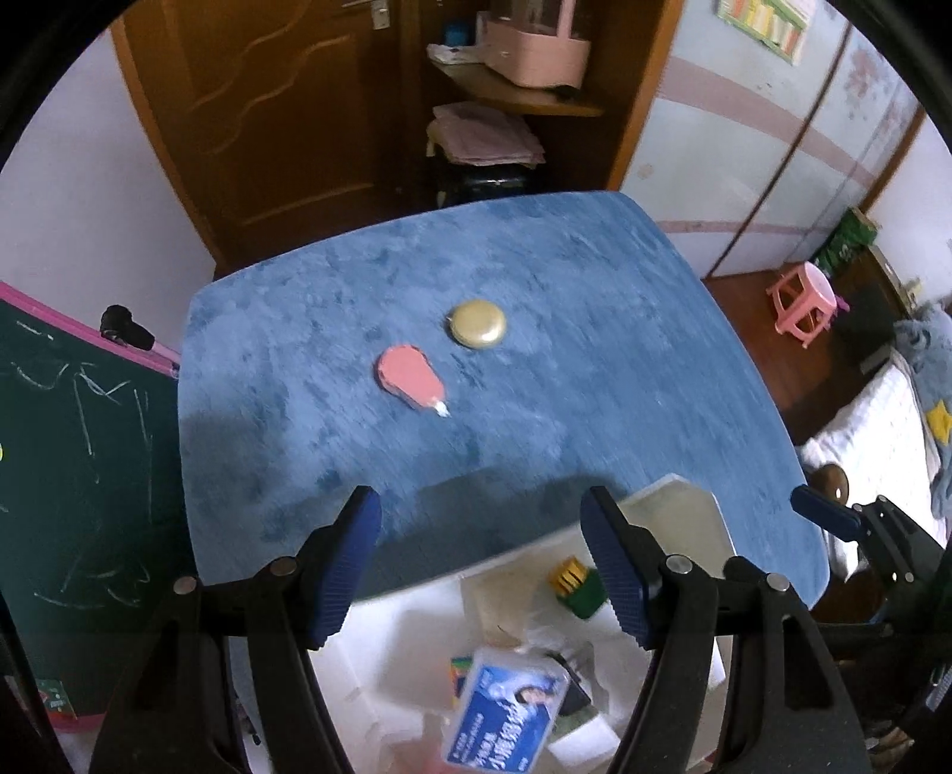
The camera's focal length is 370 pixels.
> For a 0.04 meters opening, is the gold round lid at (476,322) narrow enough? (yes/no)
No.
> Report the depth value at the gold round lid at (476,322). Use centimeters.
34.6 centimeters.
